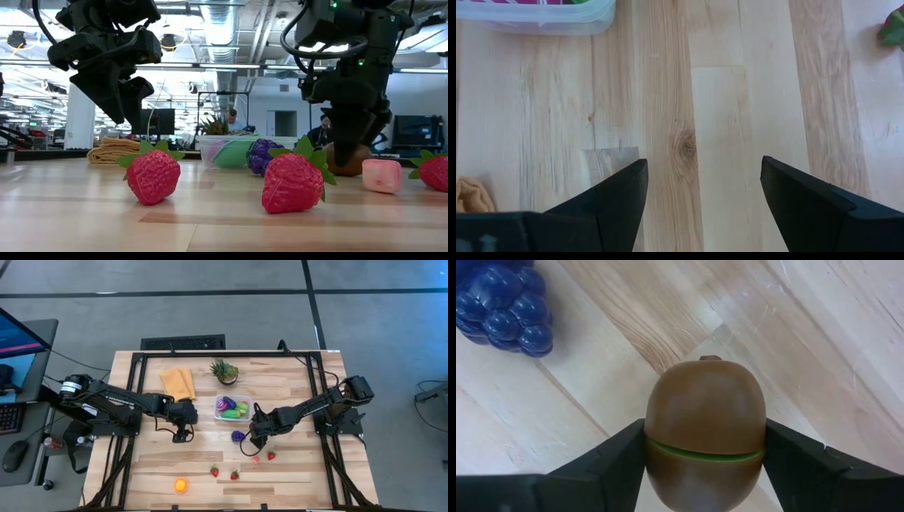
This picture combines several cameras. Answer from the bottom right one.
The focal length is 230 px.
Question: Could you estimate how far the brown kiwi at (705, 438) is from the fingertips of the gripper? Use cm.
Answer: 3.0 cm

